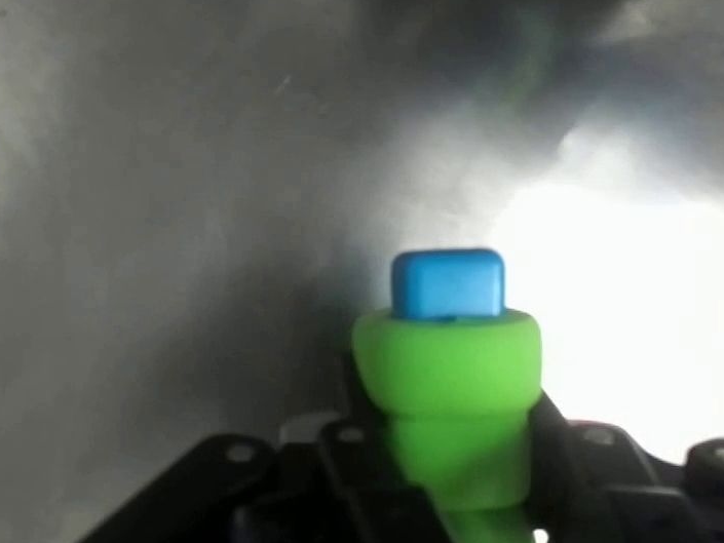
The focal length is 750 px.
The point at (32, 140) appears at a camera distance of 6.5 in.
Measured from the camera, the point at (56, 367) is 6.6 in away.
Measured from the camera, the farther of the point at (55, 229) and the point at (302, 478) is the point at (55, 229).
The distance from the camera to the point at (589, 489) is 4.5 in.
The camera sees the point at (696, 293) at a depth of 7.8 in.
